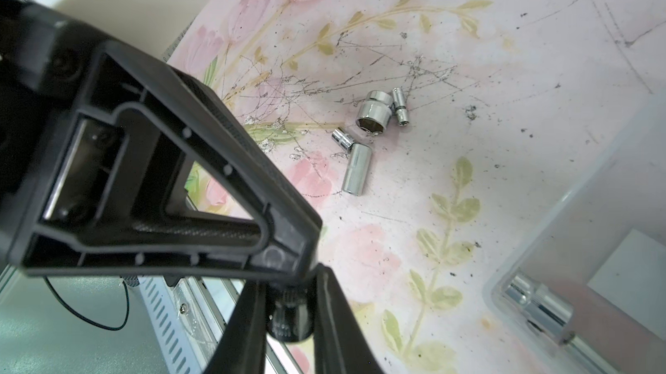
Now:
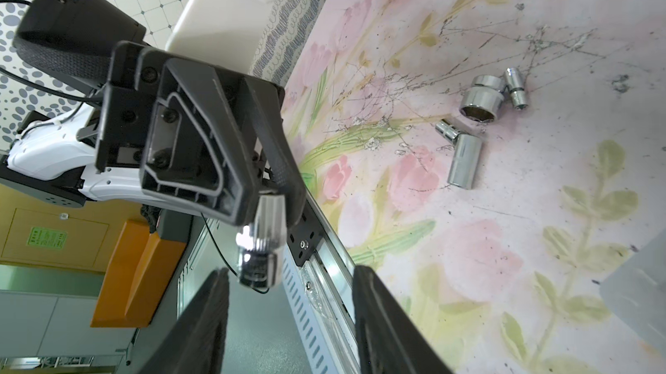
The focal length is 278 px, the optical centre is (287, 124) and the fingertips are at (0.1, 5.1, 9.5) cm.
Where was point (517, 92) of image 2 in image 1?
[402, 110]
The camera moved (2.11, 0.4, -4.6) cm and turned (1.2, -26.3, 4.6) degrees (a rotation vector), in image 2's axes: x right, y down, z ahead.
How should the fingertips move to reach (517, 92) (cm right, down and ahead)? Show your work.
Same point in image 1: (402, 110)
Lens distortion: small
Without the rotation = (402, 110) rotated by (-1.2, 26.3, -4.6) degrees = (601, 92)
Parallax in x = 601 - 517 = 84 px
Pixels from centre = 601 - 287 = 314 px
Depth = (focal length * move right - pixels from centre * move ahead) / parallax = (278 * 2.11 - 314 * (-4.6)) / 84 = (586.58 - (-1444.4)) / 84 = 2030.98 / 84 = 24.2 cm
Right of the camera ≈ 20.1 cm
Down from the camera ≈ -2.6 cm
Offset = (right, down, depth) - fingertips = (20.1, -2.6, 24.2) - (0.1, 5.1, 9.5) = (20.0, -7.7, 14.7) cm
Between the fingers? no
